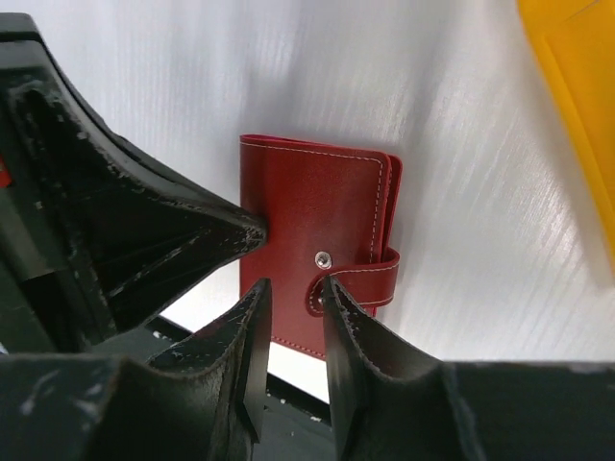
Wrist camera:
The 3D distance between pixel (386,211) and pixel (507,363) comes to 0.13m.
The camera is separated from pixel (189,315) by 0.25m.
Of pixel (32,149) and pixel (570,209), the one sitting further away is pixel (570,209).
